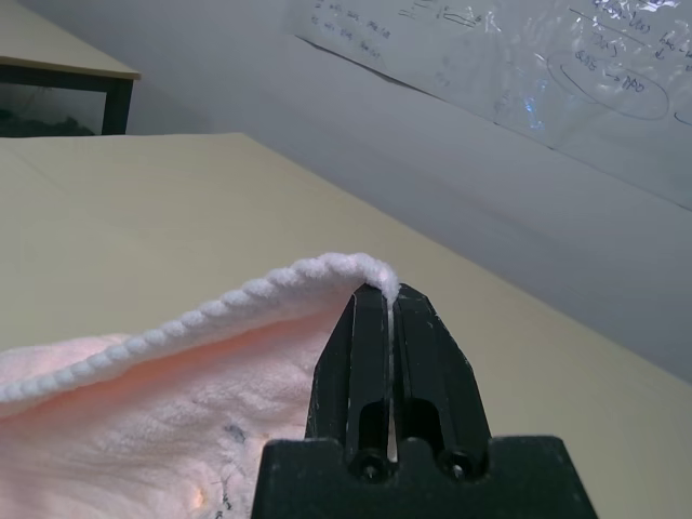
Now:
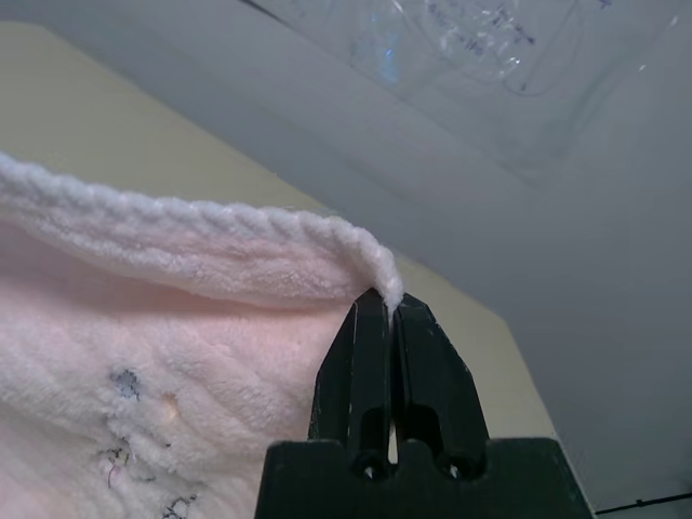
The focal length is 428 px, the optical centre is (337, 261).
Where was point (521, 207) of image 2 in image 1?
out of view
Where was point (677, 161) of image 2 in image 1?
out of view
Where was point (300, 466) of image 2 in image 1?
on the gripper
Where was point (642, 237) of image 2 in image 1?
out of view
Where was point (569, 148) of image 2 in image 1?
out of view
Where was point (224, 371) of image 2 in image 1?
hidden
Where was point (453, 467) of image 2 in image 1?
on the gripper
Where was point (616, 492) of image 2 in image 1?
out of view
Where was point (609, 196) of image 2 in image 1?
out of view
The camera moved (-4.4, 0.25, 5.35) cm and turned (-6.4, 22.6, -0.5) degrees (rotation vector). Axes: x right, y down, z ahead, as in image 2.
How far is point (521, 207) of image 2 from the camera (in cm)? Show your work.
Same point in image 1: out of view, so can't triangulate
Depth by eye: about 86.0 cm
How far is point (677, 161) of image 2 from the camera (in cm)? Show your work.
Same point in image 1: out of view, so can't triangulate
Depth by eye: about 77.7 cm
